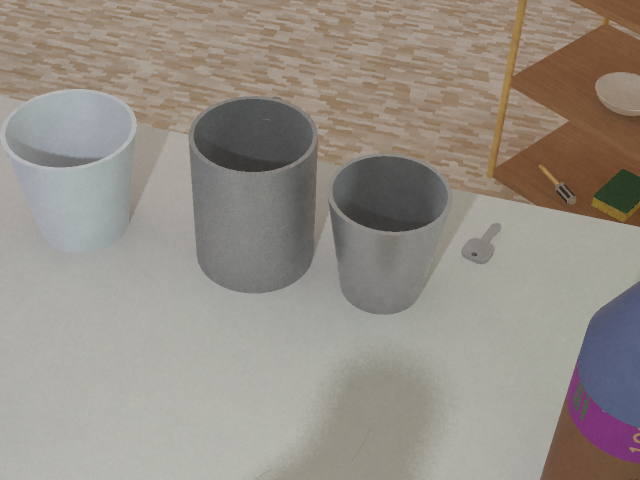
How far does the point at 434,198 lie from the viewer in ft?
2.119

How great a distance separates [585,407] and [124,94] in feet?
5.554

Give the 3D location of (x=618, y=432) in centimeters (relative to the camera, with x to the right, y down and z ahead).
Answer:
(13.3, 8.6, 46.4)

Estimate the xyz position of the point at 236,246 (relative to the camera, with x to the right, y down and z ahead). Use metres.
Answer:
(-0.052, 0.004, 0.643)

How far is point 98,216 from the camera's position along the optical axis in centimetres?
66.9

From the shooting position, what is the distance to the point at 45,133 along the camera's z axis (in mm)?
693

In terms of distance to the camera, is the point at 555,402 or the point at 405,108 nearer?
the point at 555,402

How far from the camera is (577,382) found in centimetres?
47.9

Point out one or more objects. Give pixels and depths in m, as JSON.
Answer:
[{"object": "key", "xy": [481, 246], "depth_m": 0.705}, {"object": "mug", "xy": [254, 208], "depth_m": 0.620}]

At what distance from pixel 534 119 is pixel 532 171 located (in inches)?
7.06

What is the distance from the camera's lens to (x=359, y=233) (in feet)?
1.983

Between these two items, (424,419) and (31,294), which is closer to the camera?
(424,419)

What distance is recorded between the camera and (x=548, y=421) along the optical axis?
603 millimetres

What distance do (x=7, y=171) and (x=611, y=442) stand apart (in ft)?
1.562

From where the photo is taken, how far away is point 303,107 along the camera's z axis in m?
2.036

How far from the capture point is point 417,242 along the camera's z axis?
60.8 centimetres

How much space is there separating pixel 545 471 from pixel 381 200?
0.692 ft

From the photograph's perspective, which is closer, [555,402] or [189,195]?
[555,402]
